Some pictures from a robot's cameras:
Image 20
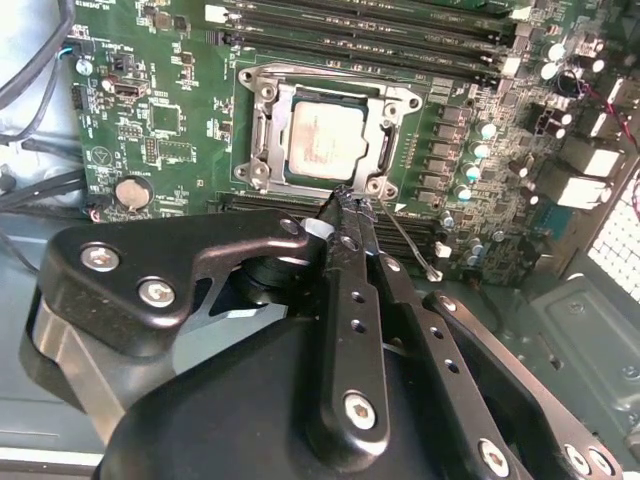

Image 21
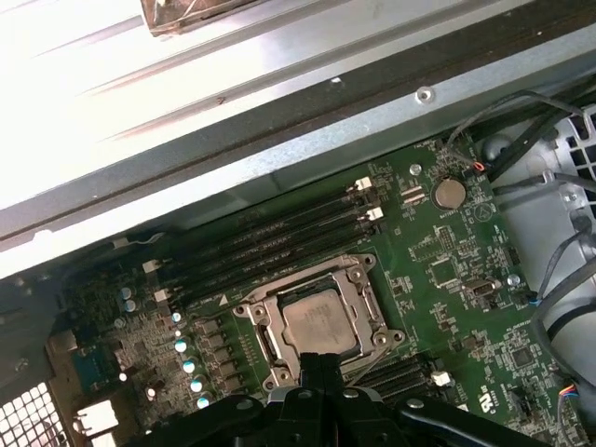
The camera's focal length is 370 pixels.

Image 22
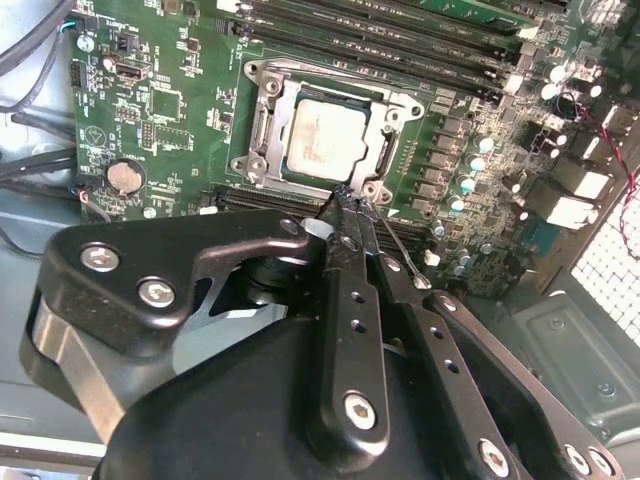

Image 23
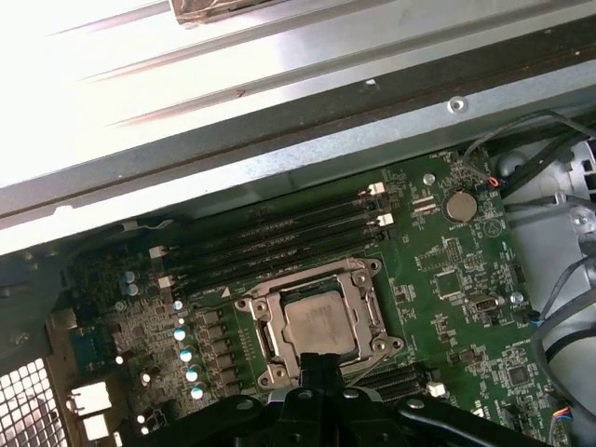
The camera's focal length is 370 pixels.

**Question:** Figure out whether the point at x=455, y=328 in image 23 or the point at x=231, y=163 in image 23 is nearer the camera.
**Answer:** the point at x=231, y=163 in image 23

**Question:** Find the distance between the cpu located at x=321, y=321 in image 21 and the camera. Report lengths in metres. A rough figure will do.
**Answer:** 0.24m

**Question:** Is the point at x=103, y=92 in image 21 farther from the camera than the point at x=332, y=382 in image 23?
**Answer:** yes

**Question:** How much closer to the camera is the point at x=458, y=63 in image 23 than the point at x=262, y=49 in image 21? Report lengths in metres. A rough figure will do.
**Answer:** 0.17m

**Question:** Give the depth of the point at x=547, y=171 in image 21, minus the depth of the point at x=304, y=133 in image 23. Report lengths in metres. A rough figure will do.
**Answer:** 0.16m

